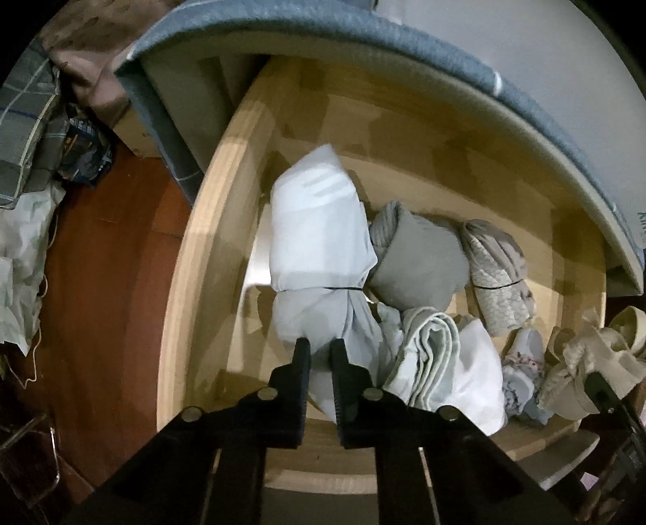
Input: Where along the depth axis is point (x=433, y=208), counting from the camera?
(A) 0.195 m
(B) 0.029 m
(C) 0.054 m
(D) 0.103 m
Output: A
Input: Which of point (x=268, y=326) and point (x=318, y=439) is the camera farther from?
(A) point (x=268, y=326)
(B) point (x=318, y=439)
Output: A
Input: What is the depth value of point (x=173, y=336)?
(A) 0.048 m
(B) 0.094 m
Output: B
